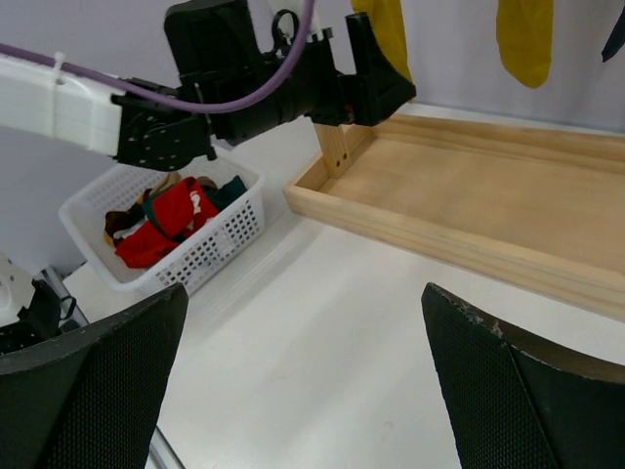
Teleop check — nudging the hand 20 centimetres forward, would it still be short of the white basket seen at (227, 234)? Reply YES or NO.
YES.
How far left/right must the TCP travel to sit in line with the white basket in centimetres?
left 11.8
